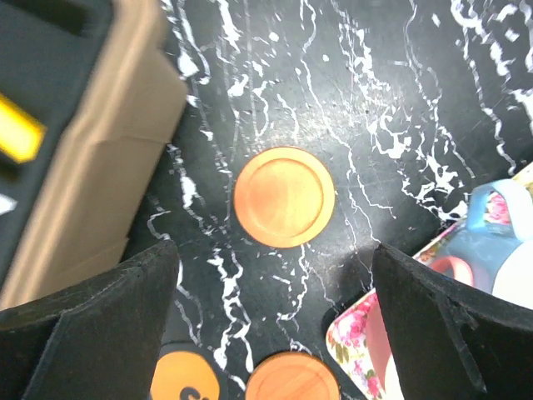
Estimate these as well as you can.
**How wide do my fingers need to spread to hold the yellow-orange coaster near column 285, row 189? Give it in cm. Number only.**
9.0

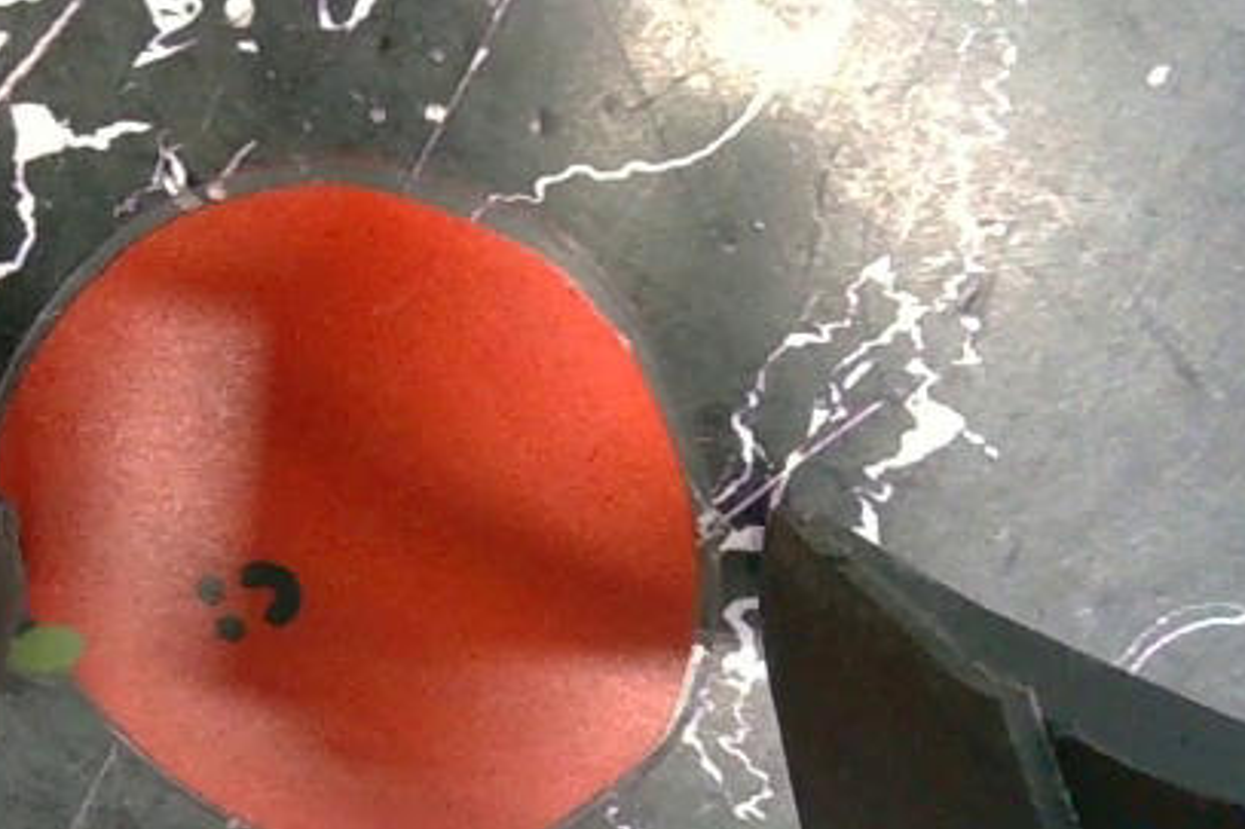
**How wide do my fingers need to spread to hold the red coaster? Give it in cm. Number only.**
7.6

